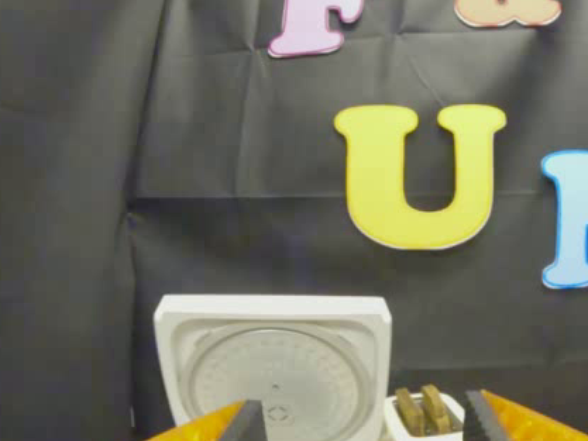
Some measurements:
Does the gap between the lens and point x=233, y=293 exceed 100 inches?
No
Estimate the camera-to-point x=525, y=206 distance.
About 32.9 inches
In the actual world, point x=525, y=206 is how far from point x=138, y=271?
About 36.6 inches
